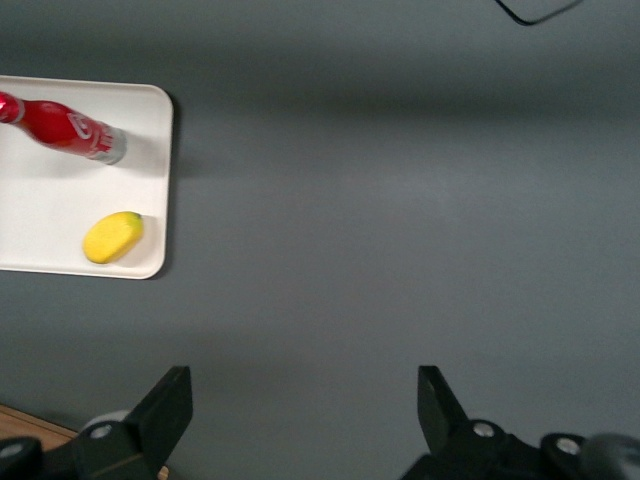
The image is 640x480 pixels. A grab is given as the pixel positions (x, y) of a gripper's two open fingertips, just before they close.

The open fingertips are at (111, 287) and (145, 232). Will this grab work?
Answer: No

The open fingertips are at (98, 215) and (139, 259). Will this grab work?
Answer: Yes

